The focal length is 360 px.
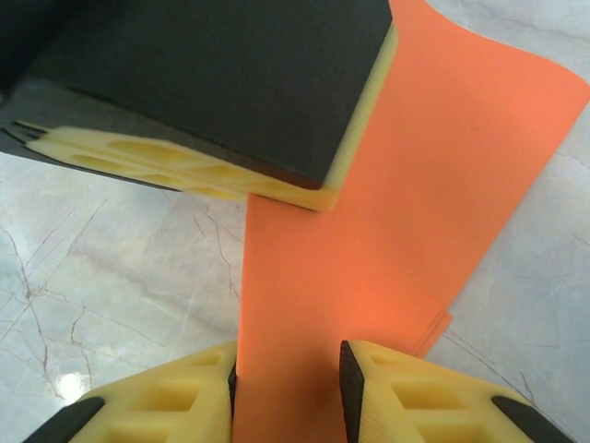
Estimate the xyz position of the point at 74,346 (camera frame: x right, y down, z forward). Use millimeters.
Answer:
(-63, 36, 105)

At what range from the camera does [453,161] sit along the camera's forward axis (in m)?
0.122

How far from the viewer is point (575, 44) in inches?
6.00

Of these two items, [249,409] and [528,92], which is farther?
[528,92]

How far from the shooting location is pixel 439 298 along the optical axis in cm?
10.7

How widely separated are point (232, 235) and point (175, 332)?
0.112 ft

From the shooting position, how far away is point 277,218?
0.088 meters

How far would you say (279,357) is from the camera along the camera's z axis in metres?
0.085

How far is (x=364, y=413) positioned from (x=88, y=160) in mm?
66

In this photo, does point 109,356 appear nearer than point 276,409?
No

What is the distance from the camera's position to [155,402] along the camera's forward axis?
2.75 inches

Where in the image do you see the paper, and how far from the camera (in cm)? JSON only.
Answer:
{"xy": [415, 185], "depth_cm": 11.8}

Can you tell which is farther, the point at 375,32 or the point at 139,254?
the point at 139,254

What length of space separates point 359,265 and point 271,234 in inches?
1.27

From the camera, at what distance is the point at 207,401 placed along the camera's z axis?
0.063m

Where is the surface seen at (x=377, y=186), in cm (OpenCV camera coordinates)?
(2.8, -1.2, 11.6)

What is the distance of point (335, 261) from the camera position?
101 millimetres

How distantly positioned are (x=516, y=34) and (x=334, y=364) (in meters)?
0.160
